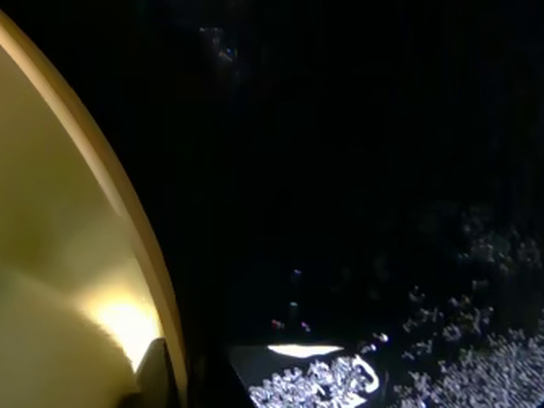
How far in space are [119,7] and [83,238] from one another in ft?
0.138

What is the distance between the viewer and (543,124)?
86mm

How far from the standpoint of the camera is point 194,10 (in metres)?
0.084

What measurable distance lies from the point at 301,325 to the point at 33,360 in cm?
5.7

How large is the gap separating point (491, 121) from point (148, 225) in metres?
0.057

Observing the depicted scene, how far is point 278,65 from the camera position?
0.282 feet

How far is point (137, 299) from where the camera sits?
97 mm

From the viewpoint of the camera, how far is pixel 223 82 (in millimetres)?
88

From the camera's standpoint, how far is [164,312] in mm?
93

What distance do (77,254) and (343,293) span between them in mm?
50

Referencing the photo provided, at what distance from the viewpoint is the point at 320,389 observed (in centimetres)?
10.6

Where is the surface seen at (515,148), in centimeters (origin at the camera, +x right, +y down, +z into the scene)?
(3.6, -0.8, 8.7)

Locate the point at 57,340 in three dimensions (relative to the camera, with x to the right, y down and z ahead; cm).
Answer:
(-4.4, 2.8, 10.4)

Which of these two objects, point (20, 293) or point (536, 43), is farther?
point (20, 293)

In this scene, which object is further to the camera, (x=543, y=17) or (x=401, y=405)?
(x=401, y=405)

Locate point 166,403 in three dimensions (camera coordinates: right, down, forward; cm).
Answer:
(-1.4, 2.6, 6.9)

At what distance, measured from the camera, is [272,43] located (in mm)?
85

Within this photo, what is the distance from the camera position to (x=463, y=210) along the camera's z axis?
9.1 centimetres

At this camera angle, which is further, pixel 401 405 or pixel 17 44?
pixel 401 405

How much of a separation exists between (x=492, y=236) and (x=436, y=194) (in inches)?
0.44
